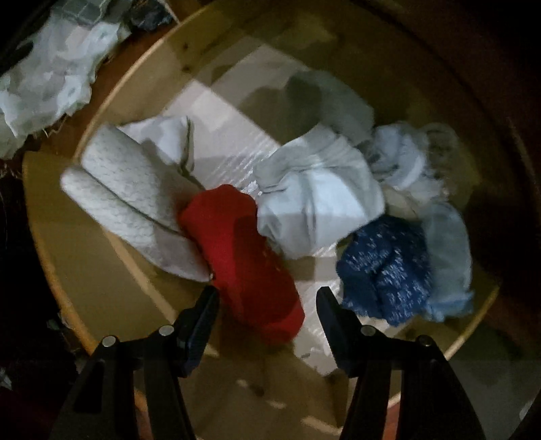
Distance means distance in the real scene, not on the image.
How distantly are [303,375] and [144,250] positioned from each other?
18.0 centimetres

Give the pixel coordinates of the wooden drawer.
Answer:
[85, 257]

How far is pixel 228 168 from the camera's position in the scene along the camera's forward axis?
183 mm

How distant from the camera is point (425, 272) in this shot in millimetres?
129

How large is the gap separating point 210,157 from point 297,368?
0.22 m

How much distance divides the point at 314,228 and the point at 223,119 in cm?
13.8

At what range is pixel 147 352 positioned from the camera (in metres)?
0.06

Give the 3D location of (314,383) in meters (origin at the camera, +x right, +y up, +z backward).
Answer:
(0.049, -0.154, -0.169)

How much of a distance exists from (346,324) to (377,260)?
83mm

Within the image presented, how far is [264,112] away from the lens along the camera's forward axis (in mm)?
173

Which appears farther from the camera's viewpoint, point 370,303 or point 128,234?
point 370,303

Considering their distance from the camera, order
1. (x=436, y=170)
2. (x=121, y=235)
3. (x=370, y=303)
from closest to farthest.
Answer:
(x=121, y=235), (x=436, y=170), (x=370, y=303)

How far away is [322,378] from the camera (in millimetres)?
186

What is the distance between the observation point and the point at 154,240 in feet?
0.34

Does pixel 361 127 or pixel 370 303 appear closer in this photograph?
pixel 361 127

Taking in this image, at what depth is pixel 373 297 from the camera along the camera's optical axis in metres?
0.15

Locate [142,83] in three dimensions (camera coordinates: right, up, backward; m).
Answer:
(-0.115, 0.139, -0.128)

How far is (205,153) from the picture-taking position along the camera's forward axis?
0.18 metres
